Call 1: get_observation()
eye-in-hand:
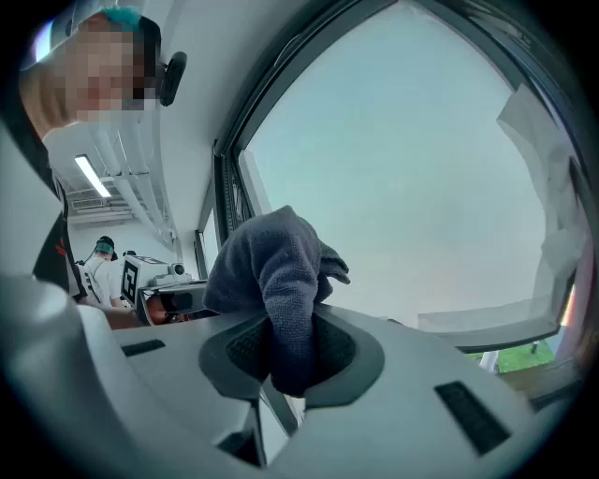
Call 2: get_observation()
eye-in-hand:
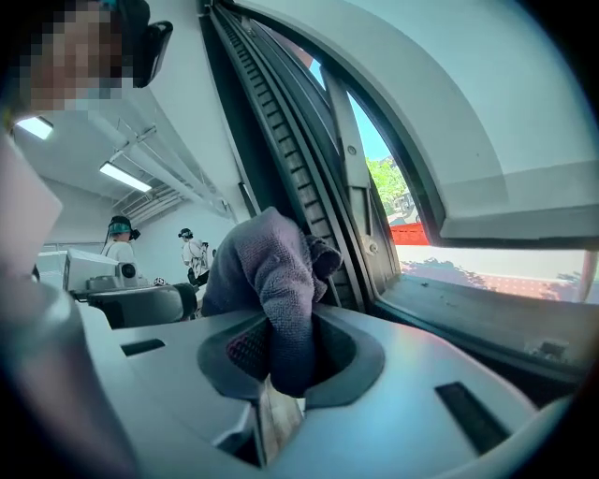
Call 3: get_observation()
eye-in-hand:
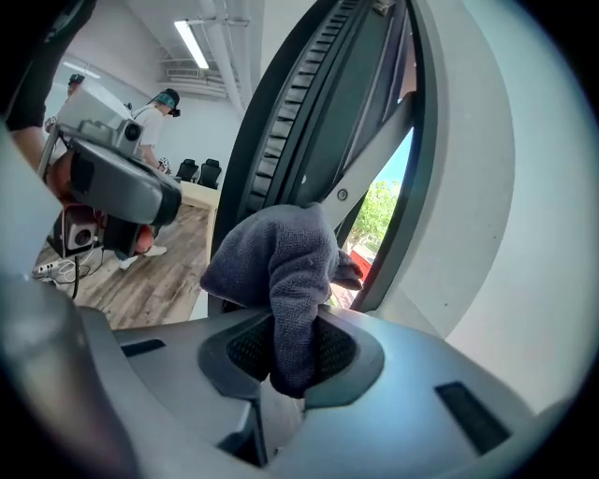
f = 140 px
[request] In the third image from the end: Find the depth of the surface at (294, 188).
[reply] 425 mm
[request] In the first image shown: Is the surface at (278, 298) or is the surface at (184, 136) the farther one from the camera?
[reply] the surface at (184, 136)
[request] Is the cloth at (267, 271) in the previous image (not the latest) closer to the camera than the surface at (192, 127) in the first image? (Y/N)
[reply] Y
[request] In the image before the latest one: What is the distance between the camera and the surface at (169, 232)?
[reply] 2992 mm
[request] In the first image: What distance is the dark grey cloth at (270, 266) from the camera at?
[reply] 89 mm
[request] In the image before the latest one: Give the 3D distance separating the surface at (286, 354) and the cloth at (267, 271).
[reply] 57 mm
